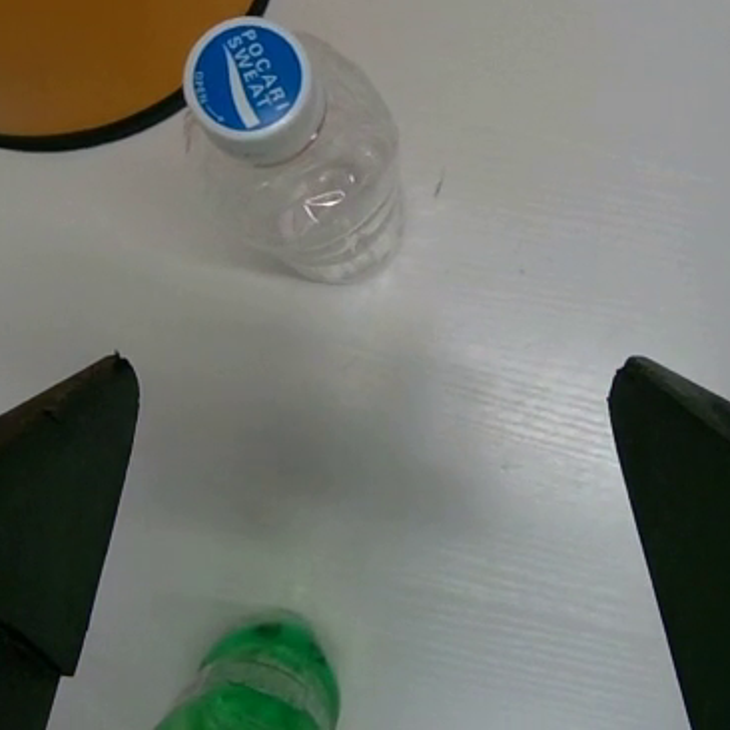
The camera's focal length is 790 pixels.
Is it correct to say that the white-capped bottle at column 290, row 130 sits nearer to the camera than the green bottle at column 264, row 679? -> yes
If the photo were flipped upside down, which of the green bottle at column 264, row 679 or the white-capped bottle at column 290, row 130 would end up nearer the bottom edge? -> the white-capped bottle
